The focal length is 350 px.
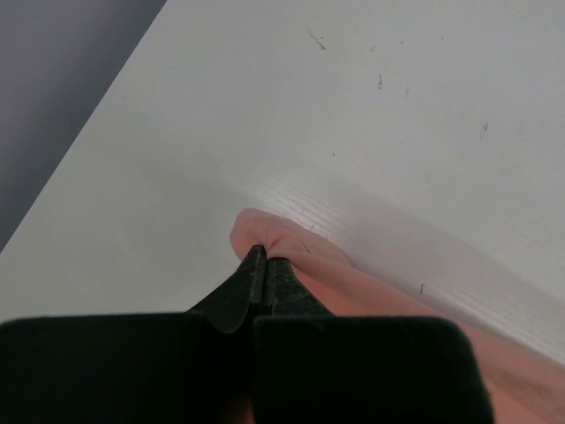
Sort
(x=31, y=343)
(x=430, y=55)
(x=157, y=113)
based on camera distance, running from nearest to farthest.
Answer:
(x=31, y=343) < (x=430, y=55) < (x=157, y=113)

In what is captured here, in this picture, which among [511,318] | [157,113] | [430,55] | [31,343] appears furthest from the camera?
[157,113]

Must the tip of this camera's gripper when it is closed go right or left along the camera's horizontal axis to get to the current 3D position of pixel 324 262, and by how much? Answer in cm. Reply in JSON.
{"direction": "right", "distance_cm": 2.9}

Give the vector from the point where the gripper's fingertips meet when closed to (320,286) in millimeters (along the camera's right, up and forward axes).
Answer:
(26, -25, 53)

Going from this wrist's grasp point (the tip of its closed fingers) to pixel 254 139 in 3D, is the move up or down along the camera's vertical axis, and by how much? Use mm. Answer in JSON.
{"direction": "up", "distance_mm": 73}

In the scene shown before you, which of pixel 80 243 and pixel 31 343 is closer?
pixel 31 343

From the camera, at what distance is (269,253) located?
0.13m

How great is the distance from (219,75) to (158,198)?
0.10m

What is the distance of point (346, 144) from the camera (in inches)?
9.52

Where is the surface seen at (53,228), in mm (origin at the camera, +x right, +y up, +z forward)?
(-181, -9, 267)

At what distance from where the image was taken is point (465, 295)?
0.22m

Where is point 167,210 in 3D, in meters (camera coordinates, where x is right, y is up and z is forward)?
(-0.087, 0.005, 0.255)

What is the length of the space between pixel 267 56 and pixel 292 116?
0.171ft

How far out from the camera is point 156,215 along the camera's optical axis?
256 mm

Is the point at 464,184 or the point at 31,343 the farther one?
the point at 464,184

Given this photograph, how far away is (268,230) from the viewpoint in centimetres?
23.4

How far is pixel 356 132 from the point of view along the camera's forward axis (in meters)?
0.24

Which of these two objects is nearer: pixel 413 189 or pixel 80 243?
pixel 413 189

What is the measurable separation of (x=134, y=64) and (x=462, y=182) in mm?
262

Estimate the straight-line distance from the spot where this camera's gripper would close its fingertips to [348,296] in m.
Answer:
0.08

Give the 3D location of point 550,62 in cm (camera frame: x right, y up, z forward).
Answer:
(17.7, 10.3, 22.8)

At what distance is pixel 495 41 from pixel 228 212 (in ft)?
0.72

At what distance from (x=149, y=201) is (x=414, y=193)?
0.624ft

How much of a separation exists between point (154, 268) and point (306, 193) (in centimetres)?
12.4

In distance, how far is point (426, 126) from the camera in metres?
0.23

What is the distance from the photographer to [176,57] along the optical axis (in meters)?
0.27

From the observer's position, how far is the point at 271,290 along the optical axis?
0.313ft
